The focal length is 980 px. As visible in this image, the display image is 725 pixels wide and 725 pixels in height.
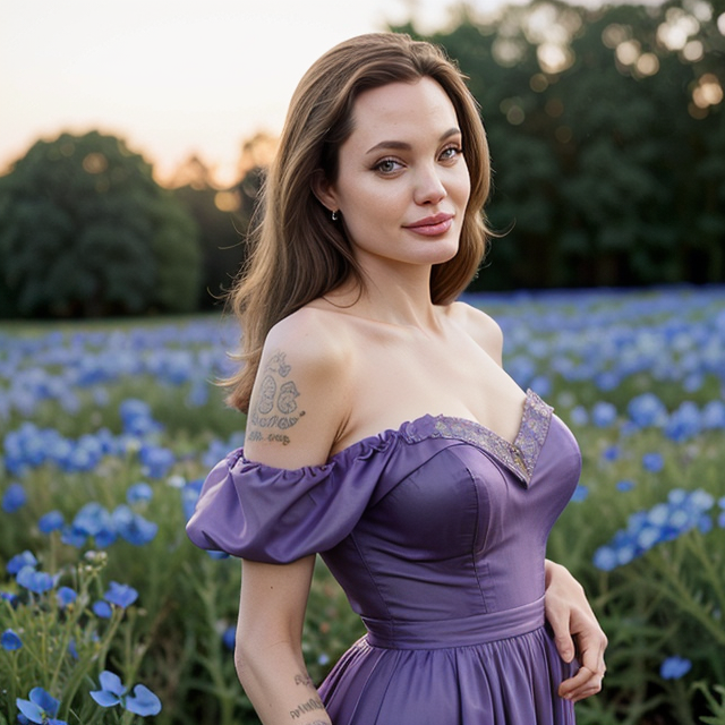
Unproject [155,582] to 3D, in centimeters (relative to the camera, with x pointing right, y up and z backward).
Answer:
(-59, -63, -280)

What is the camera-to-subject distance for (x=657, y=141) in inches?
1371

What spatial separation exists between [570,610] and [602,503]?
171 cm

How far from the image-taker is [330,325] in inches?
61.0

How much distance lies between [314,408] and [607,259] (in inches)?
1416

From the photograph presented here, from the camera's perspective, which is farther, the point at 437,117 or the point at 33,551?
the point at 33,551

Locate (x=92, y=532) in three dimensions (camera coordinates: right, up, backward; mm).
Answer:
(-690, -435, -2500)

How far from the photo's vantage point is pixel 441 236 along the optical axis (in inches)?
62.9

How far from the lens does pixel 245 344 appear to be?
1.77 meters

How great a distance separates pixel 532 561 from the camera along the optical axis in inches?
64.6

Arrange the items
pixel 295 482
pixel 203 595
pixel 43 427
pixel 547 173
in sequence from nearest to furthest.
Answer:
pixel 295 482 < pixel 203 595 < pixel 43 427 < pixel 547 173

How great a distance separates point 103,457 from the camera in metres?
4.21

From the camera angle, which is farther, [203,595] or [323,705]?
[203,595]

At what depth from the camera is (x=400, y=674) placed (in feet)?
5.10

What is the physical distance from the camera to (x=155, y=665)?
2.79 m

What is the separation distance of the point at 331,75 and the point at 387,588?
0.83m

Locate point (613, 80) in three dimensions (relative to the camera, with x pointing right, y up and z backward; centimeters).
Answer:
(862, 967, -3366)

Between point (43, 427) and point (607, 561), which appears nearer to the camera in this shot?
point (607, 561)

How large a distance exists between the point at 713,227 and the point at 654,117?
4.40 meters

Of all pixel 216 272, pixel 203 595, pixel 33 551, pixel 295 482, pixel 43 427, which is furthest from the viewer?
pixel 216 272

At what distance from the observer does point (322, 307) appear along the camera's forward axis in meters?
1.60

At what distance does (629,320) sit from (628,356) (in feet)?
16.3

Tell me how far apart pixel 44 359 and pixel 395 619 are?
7.92m
